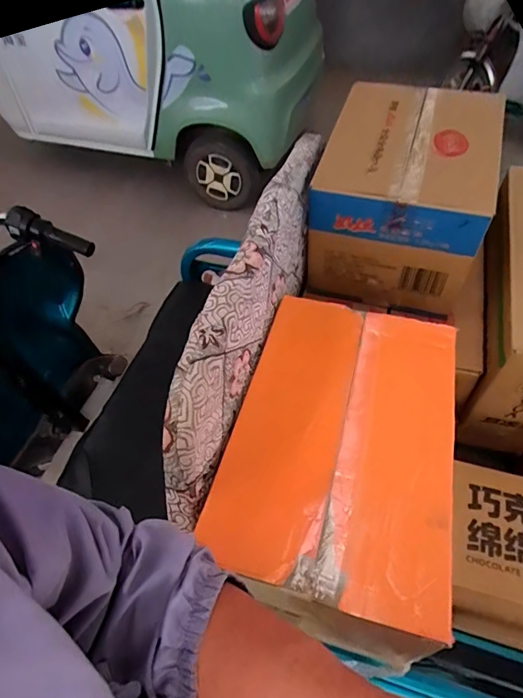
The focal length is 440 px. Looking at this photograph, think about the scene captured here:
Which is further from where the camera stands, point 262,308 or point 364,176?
point 364,176

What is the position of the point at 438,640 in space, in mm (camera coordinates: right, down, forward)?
(157, 258, 394)

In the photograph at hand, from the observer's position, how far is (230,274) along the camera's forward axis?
532 mm

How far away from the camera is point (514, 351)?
614mm

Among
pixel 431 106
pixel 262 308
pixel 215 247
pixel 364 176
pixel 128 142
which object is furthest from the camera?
pixel 128 142

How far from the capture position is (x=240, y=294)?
51.0cm

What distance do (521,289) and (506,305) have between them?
3.2 centimetres

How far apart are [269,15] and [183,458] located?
197.9cm

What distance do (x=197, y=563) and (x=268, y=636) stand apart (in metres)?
0.07

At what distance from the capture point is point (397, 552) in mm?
461

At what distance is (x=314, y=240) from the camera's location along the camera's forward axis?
753 millimetres

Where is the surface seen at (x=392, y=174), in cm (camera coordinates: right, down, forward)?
(20.0, -26.5, 67.6)

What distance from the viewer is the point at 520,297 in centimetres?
65.6

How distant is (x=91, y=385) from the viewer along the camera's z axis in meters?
1.45

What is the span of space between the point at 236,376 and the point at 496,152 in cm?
53.6

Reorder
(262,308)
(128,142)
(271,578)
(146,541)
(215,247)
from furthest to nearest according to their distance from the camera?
(128,142)
(215,247)
(262,308)
(271,578)
(146,541)

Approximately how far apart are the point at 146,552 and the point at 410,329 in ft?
1.46

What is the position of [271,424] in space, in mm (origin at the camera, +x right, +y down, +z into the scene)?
(12, 93, 548)

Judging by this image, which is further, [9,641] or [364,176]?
[364,176]

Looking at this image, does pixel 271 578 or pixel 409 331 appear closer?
pixel 271 578

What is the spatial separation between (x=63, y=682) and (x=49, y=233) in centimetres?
93.3

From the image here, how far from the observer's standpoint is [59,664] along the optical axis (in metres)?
0.21

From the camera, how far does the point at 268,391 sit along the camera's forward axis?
1.896ft
